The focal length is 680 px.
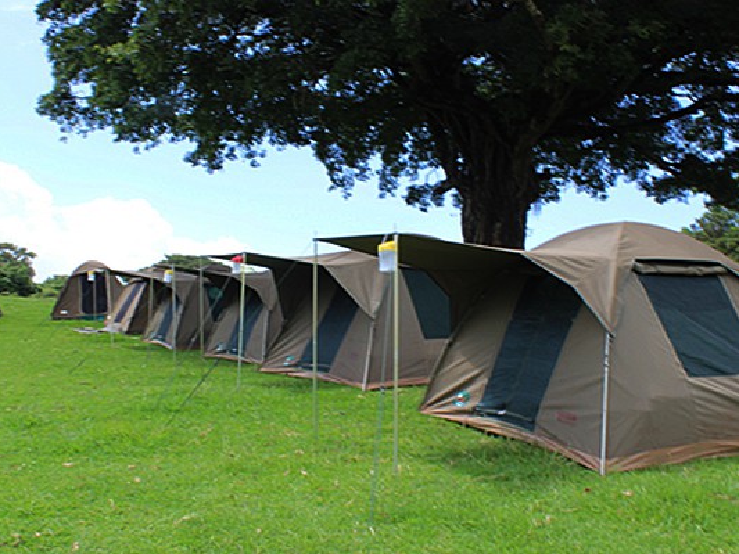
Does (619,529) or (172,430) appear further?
(172,430)

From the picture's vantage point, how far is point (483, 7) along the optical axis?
37.0 ft

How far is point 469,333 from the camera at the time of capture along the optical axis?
7.13 m

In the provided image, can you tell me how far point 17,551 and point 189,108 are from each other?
9329 millimetres

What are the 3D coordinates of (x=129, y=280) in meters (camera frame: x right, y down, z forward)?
(-7.39, 0.11, 20.55)

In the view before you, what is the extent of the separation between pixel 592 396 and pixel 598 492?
1014 millimetres

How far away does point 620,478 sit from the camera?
4917 mm

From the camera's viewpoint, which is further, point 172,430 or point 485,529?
point 172,430

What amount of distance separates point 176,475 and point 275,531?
4.42 ft

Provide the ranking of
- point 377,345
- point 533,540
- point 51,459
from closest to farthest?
1. point 533,540
2. point 51,459
3. point 377,345

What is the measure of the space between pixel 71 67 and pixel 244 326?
5.45 meters

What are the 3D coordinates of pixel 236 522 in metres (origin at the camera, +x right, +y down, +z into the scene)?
(-0.80, 1.48, 4.05)

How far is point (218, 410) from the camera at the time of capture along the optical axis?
7373 millimetres

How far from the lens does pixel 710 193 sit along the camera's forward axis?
45.8ft

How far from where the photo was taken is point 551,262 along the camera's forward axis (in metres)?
5.71

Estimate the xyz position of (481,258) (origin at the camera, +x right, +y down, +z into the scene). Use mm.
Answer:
(1030, -173, 6357)

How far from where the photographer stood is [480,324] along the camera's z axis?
7.04 m

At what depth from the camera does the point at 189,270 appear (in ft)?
44.3

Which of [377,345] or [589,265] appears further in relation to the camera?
[377,345]

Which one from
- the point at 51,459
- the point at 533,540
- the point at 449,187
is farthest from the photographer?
the point at 449,187

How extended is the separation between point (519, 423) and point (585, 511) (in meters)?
1.84

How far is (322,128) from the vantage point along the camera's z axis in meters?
13.2

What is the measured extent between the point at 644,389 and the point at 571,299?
3.42ft
